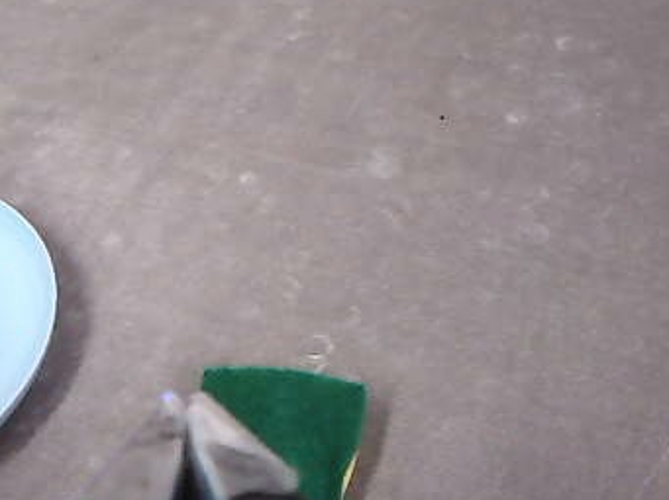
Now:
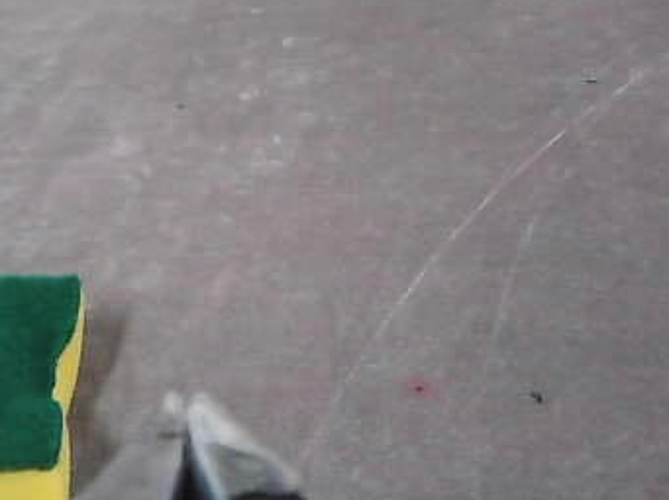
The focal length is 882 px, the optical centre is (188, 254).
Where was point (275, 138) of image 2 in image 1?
[543, 192]
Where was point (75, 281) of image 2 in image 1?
[359, 390]
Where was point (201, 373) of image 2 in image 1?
[464, 495]
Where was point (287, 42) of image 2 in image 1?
[561, 43]
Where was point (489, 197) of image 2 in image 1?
out of view
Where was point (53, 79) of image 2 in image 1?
[307, 43]
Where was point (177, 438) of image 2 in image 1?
on the gripper
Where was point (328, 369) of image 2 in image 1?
out of view
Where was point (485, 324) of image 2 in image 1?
out of view
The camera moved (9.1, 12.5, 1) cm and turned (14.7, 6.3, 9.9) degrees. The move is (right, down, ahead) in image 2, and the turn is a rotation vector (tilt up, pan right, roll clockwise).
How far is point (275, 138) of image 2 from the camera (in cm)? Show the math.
Same point in image 1: (543, 192)
Lens distortion: small
Without the rotation = (543, 192) rotated by (-14.7, -6.3, -9.9) degrees = (441, 367)
Disparity in y = 367 - 138 = 229 px
Pixels from centre = 367 - 254 = 113 px
Depth = (focal length * move down - pixels from centre * move ahead) / disparity = (882 * 12.5 - 113 * 1) / 229 = (11025 - 113) / 229 = 10912 / 229 = 47.7 cm
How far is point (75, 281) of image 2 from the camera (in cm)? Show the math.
Same point in image 1: (359, 390)
Lens distortion: small
Without the rotation = (359, 390) rotated by (-14.7, -6.3, -9.9) degrees = (311, 605)
Disparity in y = 605 - 281 = 324 px
Pixels from centre = 605 - 254 = 351 px
Depth = (focal length * move down - pixels from centre * move ahead) / disparity = (882 * 12.5 - 351 * 1) / 324 = (11025 - 351) / 324 = 10674 / 324 = 32.9 cm
